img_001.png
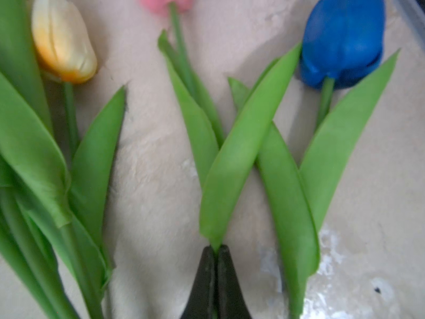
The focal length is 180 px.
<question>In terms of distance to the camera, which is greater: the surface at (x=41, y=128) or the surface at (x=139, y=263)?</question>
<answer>The surface at (x=139, y=263) is the more distant one.</answer>
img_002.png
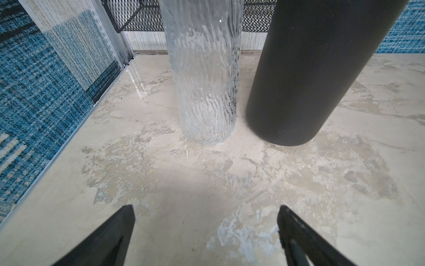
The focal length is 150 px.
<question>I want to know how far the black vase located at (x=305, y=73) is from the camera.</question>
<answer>It's roughly 13.0 cm from the lens.</answer>
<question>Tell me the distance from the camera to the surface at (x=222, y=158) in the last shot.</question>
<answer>Roughly 19.7 cm.</answer>
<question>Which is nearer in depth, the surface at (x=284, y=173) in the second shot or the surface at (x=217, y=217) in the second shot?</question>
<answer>Closer: the surface at (x=217, y=217) in the second shot</answer>
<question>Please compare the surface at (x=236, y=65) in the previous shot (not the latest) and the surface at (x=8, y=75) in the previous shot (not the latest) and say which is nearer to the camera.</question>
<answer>the surface at (x=8, y=75) in the previous shot (not the latest)</answer>
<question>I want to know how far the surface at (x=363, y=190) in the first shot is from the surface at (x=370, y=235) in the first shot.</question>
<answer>About 2.2 cm, straight-line.</answer>
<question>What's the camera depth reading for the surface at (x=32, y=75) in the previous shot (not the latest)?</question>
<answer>The depth is 8.4 cm.</answer>
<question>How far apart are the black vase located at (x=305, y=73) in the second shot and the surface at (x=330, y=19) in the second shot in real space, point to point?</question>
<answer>Around 3.8 cm, point to point.</answer>
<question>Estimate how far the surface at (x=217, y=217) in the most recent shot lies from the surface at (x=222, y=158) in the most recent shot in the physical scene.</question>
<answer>approx 6.6 cm</answer>
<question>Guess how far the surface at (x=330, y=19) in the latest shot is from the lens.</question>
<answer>Its depth is about 10.3 cm.</answer>
